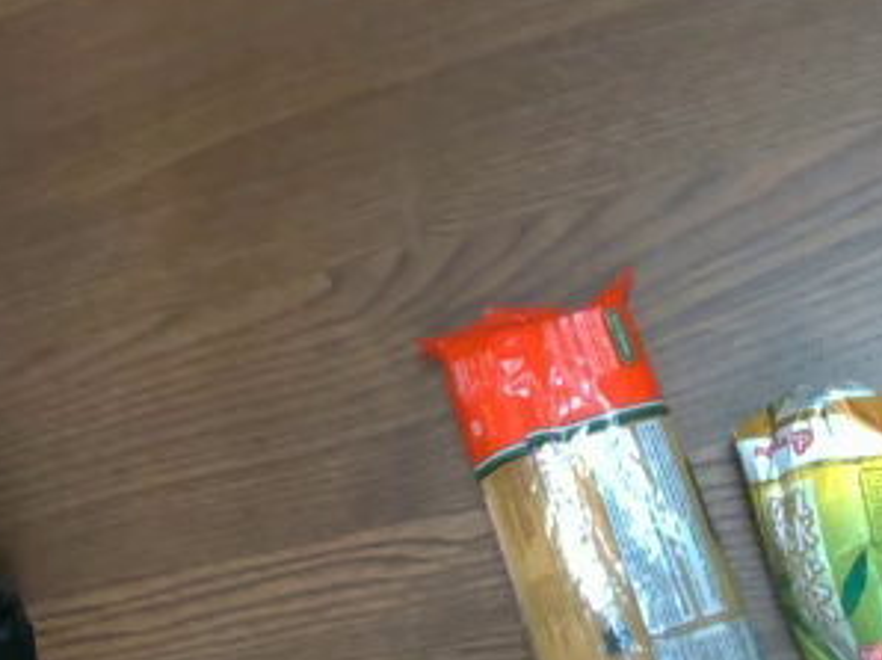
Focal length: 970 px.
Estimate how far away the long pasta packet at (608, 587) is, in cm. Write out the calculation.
Real size ≈ 7.7 cm
Edge pixels: (525, 617), (717, 549)
Size in pixels = √((717 − 525)² + (617 − 549)²) = 204 px
Depth = focal length × real size / size in pixels = 970 × 7.7 / 204 = 36.6 cm
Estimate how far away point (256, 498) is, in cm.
43.4
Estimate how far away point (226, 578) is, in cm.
42.7
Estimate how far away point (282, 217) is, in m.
0.47
